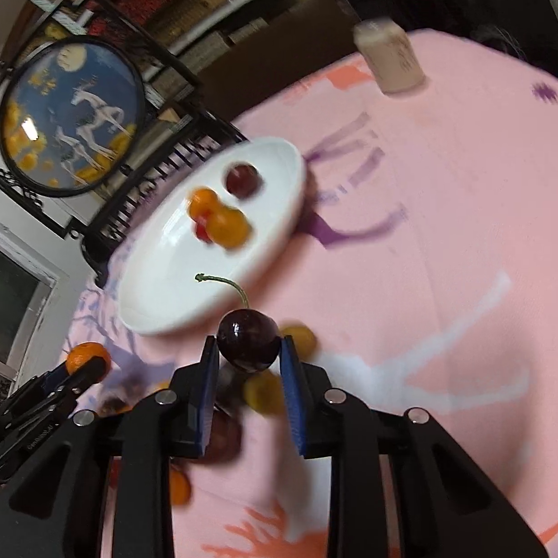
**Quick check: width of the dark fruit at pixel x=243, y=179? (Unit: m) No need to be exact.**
0.04

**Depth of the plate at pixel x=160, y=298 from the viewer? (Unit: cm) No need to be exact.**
29

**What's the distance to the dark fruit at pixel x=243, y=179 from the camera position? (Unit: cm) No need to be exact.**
27

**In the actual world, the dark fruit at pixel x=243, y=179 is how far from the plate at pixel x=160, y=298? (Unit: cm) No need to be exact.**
16

